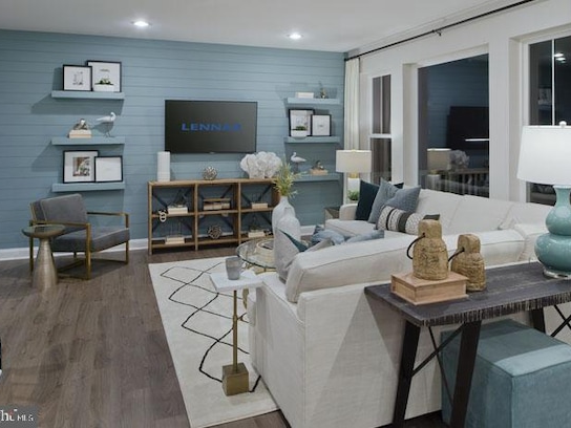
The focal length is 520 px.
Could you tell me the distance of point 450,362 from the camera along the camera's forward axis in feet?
7.59

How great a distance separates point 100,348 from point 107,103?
12.0 ft

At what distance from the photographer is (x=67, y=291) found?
4.78m

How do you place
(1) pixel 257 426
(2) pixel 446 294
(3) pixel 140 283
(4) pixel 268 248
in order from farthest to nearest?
(3) pixel 140 283 > (4) pixel 268 248 > (1) pixel 257 426 > (2) pixel 446 294

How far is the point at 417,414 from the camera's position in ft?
7.87

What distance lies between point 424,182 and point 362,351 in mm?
4140

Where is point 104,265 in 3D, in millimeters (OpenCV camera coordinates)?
(-1939, 557, 5680)

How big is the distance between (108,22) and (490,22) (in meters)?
3.75

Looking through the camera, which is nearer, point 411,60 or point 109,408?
point 109,408

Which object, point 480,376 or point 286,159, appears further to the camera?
point 286,159

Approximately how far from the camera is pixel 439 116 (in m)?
5.75

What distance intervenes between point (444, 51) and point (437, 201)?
1564 mm

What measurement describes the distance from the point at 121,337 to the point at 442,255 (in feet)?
8.06

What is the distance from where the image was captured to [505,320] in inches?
95.8

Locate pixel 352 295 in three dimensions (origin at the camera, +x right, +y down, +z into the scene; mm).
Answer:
(281, 342, 2189)

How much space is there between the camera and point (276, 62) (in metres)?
6.83

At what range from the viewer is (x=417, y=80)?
6.00 meters

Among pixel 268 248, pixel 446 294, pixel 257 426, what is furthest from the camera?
pixel 268 248

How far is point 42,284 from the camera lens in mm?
4841

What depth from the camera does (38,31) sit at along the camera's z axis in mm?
5892

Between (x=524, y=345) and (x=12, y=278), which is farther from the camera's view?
(x=12, y=278)

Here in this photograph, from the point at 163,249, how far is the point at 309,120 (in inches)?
100

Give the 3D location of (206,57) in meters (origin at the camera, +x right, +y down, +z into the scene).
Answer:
(-0.98, -1.95, 6.55)
